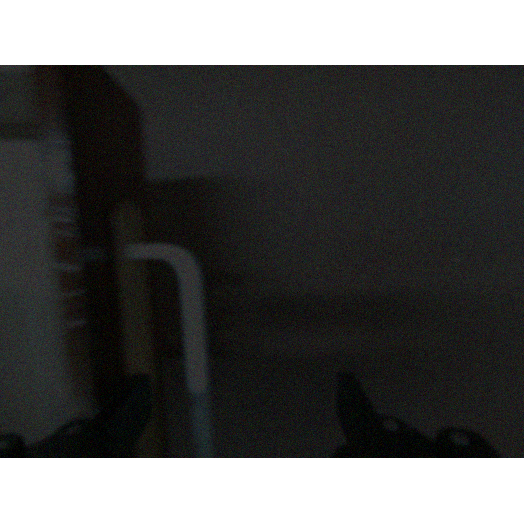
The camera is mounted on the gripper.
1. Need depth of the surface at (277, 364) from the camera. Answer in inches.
around 12.1 inches
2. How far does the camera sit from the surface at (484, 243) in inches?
around 11.1 inches
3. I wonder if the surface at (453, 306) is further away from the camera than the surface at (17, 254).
yes
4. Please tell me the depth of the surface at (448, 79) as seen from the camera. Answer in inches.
around 10.7 inches
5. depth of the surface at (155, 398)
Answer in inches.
around 6.2 inches
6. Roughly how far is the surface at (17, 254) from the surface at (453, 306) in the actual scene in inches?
around 13.2 inches
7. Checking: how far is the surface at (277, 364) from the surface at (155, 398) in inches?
around 6.5 inches
